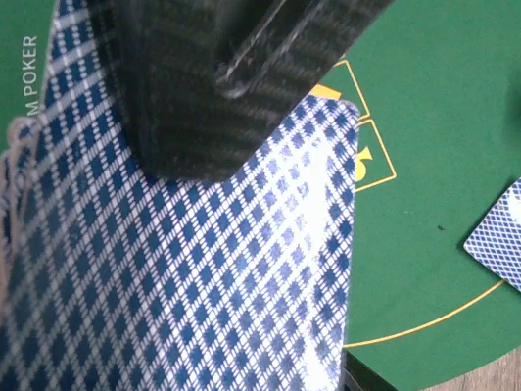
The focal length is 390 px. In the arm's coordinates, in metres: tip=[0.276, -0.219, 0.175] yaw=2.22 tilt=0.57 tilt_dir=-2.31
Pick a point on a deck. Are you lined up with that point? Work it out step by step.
Deck: at (191, 308)
Going straight down, the gripper lands at: (215, 362)
Gap right in the image ≈ 0.000 m
Gap up in the image ≈ 0.017 m
Image right, in the arm's axes = (cos(yaw), sin(yaw)) = (cos(2.22), sin(2.22)) = (-0.605, 0.797)
Image up, in the arm's axes = (-sin(yaw), cos(yaw)) = (-0.797, -0.605)
Move = gap right × image right + gap up × image up = 0.000 × (-0.605, 0.797) + 0.017 × (-0.797, -0.605) = (-0.014, -0.010) m
New position = tip + move = (0.276, -0.219) + (-0.014, -0.010) = (0.262, -0.229) m
Length of the move = √((-0.014)² + (-0.010)²) = 0.017 m
Lined up (within 0.02 m)? 0.017 < 0.02, so yes
